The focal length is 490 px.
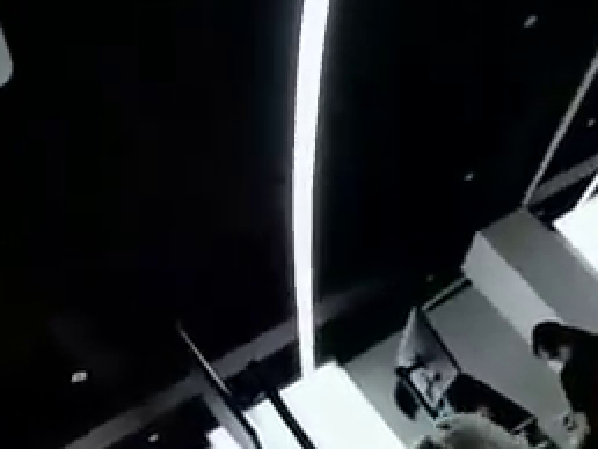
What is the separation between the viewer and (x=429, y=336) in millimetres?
2099

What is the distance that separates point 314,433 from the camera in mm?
4701

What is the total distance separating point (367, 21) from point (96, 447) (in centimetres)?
415.5

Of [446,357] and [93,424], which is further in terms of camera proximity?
[93,424]

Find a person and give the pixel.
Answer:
[594,385]

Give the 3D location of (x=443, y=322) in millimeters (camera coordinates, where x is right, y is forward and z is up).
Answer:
(1565, 5129, -1085)

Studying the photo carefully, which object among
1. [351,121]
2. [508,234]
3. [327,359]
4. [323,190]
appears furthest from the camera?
[327,359]

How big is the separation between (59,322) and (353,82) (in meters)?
2.42

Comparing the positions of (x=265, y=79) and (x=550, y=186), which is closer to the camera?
(x=265, y=79)

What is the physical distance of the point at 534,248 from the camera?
177.40 inches

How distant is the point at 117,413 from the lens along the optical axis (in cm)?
396.8

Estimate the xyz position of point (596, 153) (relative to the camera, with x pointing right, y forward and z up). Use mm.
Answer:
(3395, 4901, 886)

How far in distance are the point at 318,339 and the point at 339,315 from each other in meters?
0.37

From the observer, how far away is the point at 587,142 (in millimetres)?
4590

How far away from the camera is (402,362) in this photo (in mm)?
2332

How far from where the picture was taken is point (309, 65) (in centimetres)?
211.8

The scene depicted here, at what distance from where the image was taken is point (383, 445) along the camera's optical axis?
14.965ft

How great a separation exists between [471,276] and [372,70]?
122.39 inches
